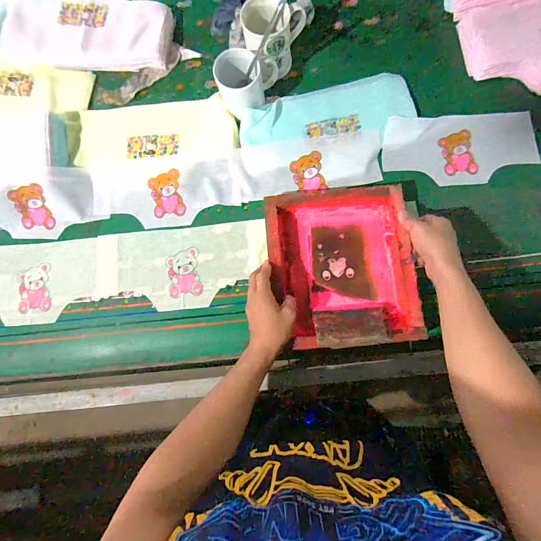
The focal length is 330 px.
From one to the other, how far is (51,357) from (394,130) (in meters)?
0.744

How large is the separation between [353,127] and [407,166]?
0.124 m

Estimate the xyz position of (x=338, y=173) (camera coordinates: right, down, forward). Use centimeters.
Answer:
(12.7, -18.1, 59.3)

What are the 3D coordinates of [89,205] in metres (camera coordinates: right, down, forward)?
(-0.344, -0.126, 0.630)

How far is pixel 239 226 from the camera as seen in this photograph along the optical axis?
0.609 metres

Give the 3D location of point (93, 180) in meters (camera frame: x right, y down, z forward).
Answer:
(-0.335, -0.173, 0.626)

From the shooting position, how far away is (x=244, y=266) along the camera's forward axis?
0.595 metres

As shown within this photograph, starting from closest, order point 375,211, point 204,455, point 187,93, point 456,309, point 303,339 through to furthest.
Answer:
point 204,455 → point 456,309 → point 303,339 → point 375,211 → point 187,93

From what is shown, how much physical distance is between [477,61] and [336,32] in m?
0.281

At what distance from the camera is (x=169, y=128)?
63.5 centimetres

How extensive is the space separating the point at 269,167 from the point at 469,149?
1.224ft

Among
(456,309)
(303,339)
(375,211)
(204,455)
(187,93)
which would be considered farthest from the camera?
(187,93)

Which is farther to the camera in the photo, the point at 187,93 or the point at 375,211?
the point at 187,93

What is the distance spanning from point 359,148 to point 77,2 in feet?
2.109

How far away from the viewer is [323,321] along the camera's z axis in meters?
0.526

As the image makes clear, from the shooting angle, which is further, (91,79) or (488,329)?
(91,79)

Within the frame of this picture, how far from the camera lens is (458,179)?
58.2cm

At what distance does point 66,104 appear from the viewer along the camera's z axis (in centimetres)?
64.5

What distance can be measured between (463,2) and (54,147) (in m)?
0.804

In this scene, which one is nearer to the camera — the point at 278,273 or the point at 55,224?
the point at 278,273

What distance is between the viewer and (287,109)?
604mm

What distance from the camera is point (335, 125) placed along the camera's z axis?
60.0 cm

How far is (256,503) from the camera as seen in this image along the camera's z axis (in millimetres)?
327
